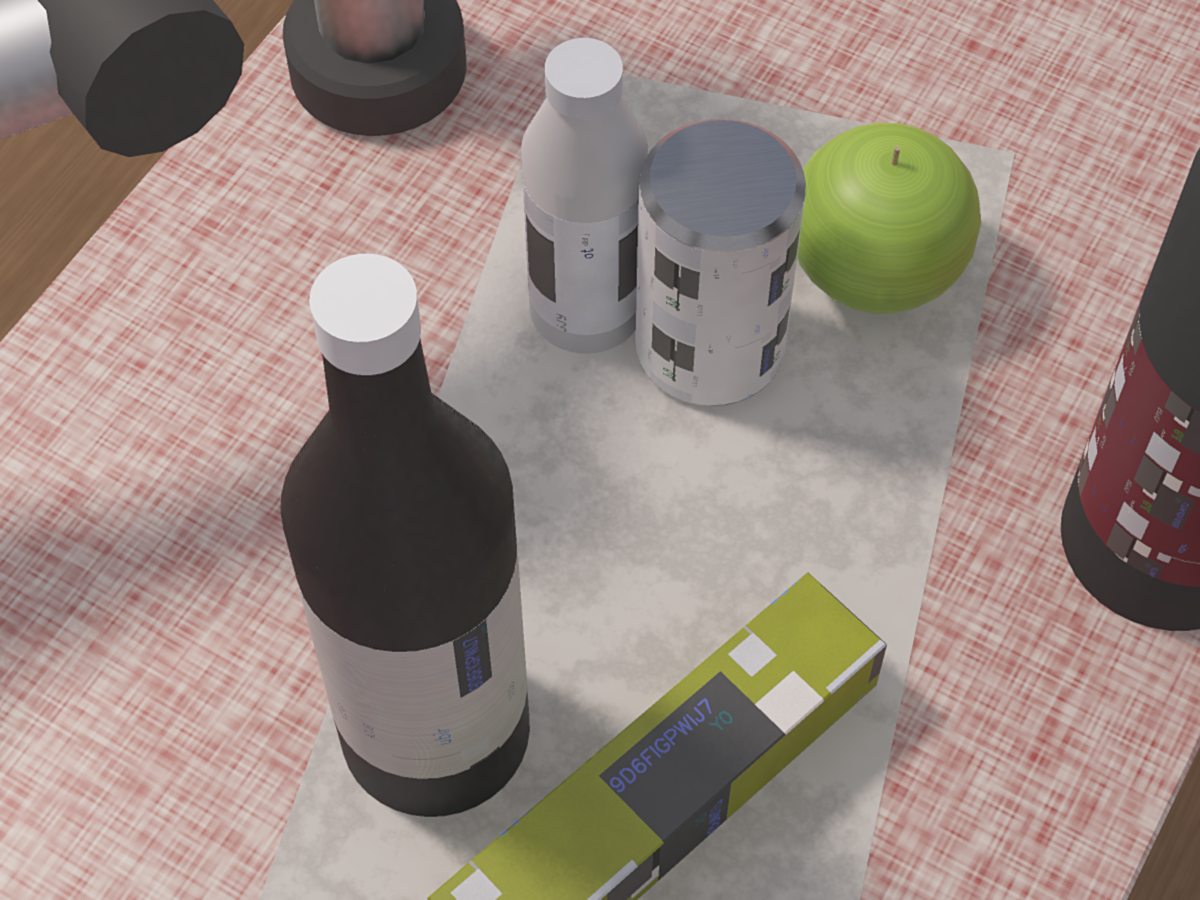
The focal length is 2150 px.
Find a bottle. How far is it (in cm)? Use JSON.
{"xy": [406, 559], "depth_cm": 67.2}
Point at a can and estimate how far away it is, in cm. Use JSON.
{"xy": [716, 259], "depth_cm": 84.0}
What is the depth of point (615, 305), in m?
0.926
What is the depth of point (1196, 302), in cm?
71.9
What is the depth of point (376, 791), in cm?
83.5
